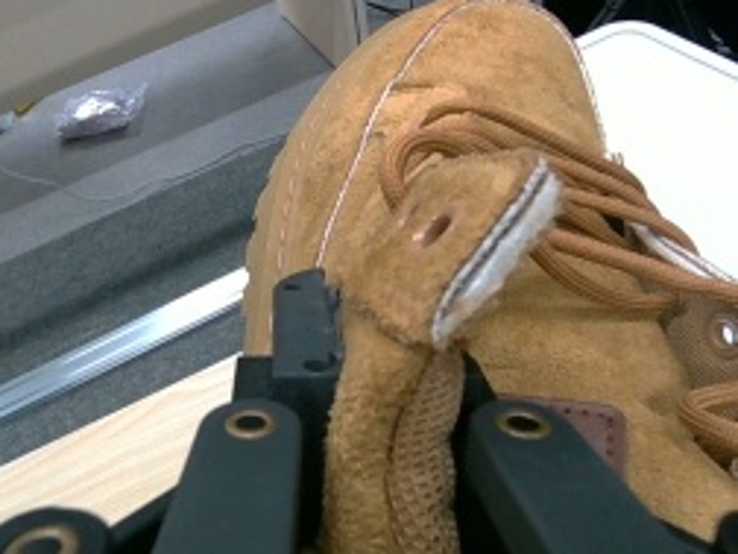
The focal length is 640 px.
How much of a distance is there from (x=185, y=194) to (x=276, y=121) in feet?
1.139

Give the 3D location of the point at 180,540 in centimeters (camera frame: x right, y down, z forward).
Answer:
(-1.7, 2.3, 5.4)

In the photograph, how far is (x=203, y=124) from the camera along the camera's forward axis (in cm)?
182.0

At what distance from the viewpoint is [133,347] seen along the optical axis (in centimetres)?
130.6

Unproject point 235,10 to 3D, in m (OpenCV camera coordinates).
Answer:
(-0.323, -0.642, 1.500)

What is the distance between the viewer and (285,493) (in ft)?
0.200

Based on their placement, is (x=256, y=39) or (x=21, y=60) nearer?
(x=21, y=60)

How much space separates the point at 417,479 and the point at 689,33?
1.540 meters

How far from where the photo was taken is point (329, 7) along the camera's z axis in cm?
174.4

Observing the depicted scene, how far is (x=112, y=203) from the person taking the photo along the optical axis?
1.652m

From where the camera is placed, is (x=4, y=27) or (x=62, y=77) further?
(x=62, y=77)

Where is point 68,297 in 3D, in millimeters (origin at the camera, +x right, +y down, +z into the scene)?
(-721, 49, 1452)

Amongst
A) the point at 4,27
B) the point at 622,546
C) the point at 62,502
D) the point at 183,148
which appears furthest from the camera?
the point at 183,148

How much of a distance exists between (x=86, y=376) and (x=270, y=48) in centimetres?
124.7

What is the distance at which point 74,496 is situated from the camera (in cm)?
43.1

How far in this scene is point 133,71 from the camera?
207.7 centimetres

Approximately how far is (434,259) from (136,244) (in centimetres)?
157.5

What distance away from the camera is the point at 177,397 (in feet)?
1.563

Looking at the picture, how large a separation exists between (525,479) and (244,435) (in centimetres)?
3.0

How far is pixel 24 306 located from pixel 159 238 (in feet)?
1.186

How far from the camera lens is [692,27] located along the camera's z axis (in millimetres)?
1371

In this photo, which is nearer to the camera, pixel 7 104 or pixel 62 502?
pixel 62 502

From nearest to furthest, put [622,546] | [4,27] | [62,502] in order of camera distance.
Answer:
[622,546] < [62,502] < [4,27]
